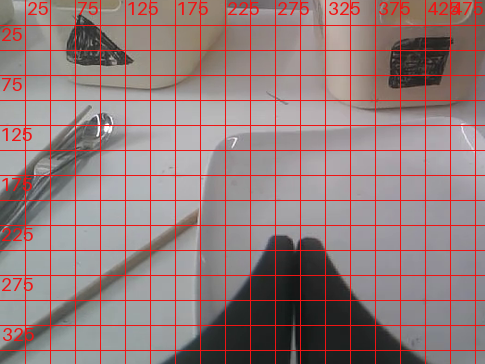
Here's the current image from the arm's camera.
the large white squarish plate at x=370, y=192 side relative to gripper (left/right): Right
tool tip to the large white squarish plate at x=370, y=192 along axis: 231 mm
